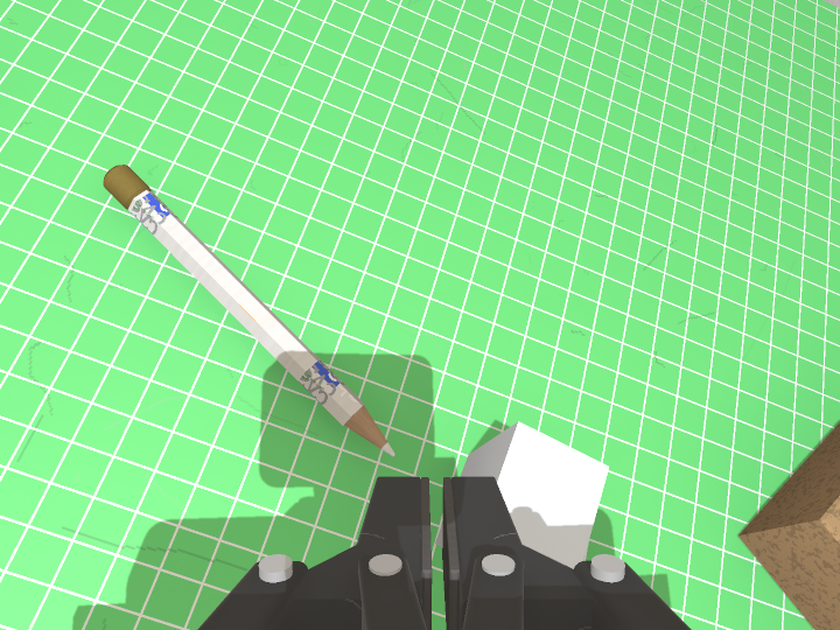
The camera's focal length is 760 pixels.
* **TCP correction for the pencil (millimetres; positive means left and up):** 49, 24
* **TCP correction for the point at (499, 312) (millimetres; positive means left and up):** -21, 15
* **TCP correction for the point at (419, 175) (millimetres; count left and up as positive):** 3, 54
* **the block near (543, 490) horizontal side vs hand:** right
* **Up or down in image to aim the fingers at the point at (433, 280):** up
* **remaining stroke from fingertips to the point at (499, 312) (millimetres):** 96
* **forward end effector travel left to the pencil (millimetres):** 68
